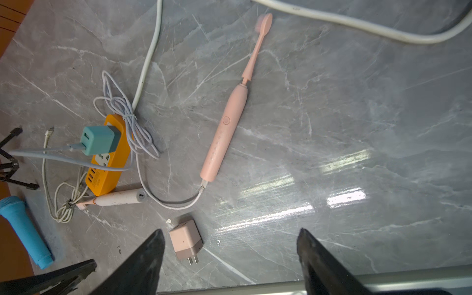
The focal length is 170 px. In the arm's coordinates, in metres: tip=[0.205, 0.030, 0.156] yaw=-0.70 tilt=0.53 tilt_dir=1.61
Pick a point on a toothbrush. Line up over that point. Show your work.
Toothbrush: pixel (238, 97)
Going straight down, the gripper lands at: (271, 174)
Offset right in the picture ≈ -0.042 m
Offset up in the picture ≈ 0.098 m
Picture right, in the arm's axes = (cos(yaw), sin(yaw)) = (cos(-0.70), sin(-0.70)) = (0.765, -0.644)
Picture up, in the arm's axes = (-sin(yaw), cos(yaw)) = (0.644, 0.765)
Move = offset right * picture right + offset up * picture up = -0.042 * (0.765, -0.644) + 0.098 * (0.644, 0.765) = (0.031, 0.102) m
Goal = tip + move = (0.205, 0.030) + (0.031, 0.102) = (0.236, 0.132) m
Distance to move = sqrt(0.031^2 + 0.102^2) = 0.107 m
Lined up before the move (within 0.02 m)? 0.107 >= 0.02, so no
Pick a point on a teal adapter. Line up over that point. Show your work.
Teal adapter: pixel (100, 137)
Going straight down, the gripper lands at: (271, 174)
Offset right in the picture ≈ -0.259 m
Offset up in the picture ≈ 0.046 m
Picture right, in the arm's axes = (cos(yaw), sin(yaw)) = (cos(-0.70), sin(-0.70)) = (0.765, -0.644)
Picture up, in the arm's axes = (-sin(yaw), cos(yaw)) = (0.644, 0.765)
Move = offset right * picture right + offset up * picture up = -0.259 * (0.765, -0.644) + 0.046 * (0.644, 0.765) = (-0.169, 0.202) m
Goal = tip + move = (0.205, 0.030) + (-0.169, 0.202) = (0.036, 0.232) m
Distance to move = sqrt((-0.169)^2 + 0.202^2) = 0.263 m
Lined up before the move (within 0.02 m)? 0.263 >= 0.02, so no
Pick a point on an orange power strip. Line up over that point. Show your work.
Orange power strip: pixel (100, 179)
Going straight down, the gripper lands at: (271, 174)
Offset right in the picture ≈ -0.324 m
Offset up in the picture ≈ -0.034 m
Picture right, in the arm's axes = (cos(yaw), sin(yaw)) = (cos(-0.70), sin(-0.70)) = (0.765, -0.644)
Picture up, in the arm's axes = (-sin(yaw), cos(yaw)) = (0.644, 0.765)
Move = offset right * picture right + offset up * picture up = -0.324 * (0.765, -0.644) + (-0.034) * (0.644, 0.765) = (-0.270, 0.183) m
Goal = tip + move = (0.205, 0.030) + (-0.270, 0.183) = (-0.065, 0.213) m
Distance to move = sqrt((-0.270)^2 + 0.183^2) = 0.326 m
Lined up before the move (within 0.02 m)? 0.326 >= 0.02, so no
